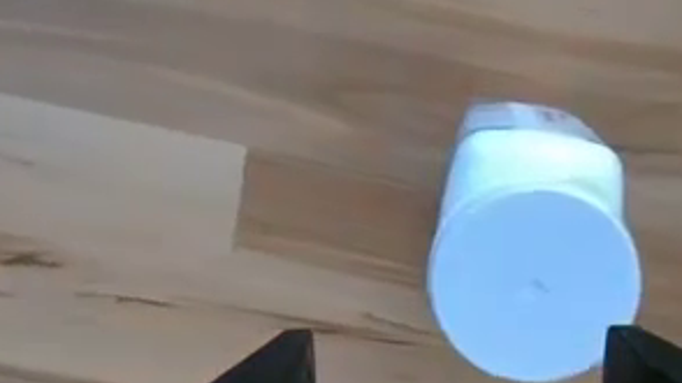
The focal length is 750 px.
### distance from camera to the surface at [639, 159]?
Around 21.2 cm.

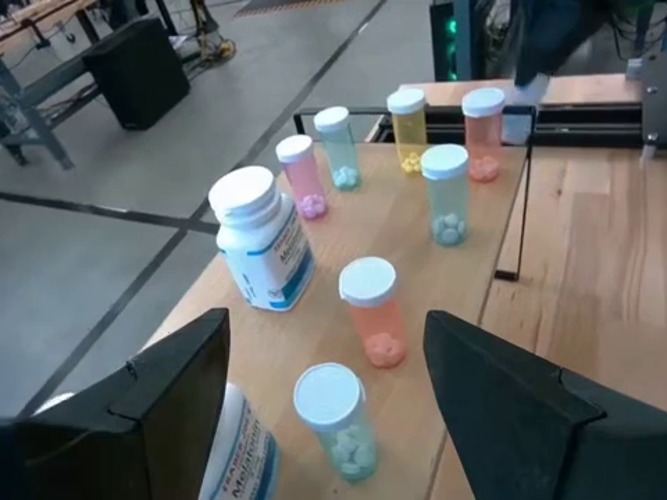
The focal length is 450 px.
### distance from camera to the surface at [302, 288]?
Around 29.2 cm.

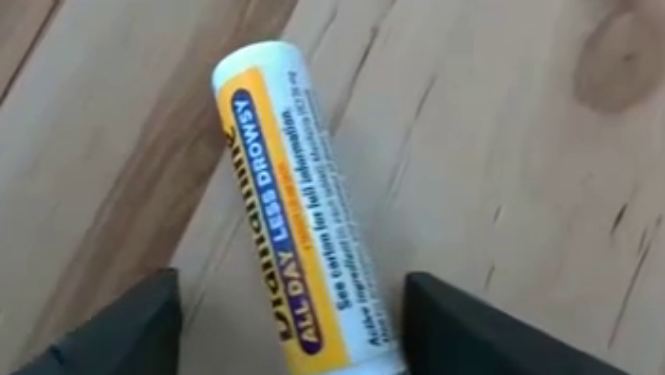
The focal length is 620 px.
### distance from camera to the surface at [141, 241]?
Around 10.9 cm.

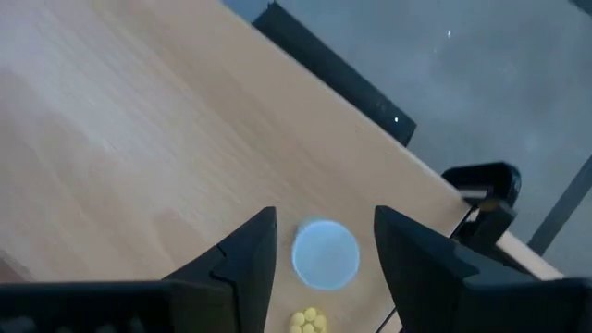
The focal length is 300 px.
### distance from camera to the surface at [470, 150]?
Around 117.6 cm.

